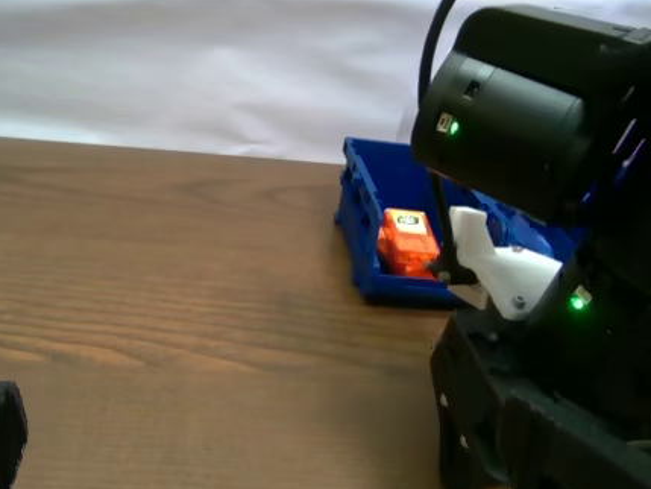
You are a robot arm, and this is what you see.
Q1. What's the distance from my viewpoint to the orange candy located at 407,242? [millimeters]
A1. 409 mm.

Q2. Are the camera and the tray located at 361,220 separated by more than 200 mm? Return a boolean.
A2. True

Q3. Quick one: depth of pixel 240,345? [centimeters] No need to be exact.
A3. 34 cm.

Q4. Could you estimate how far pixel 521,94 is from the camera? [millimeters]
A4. 169 mm.

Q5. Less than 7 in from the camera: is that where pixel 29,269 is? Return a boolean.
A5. False

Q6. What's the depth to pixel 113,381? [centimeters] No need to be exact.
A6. 29 cm.

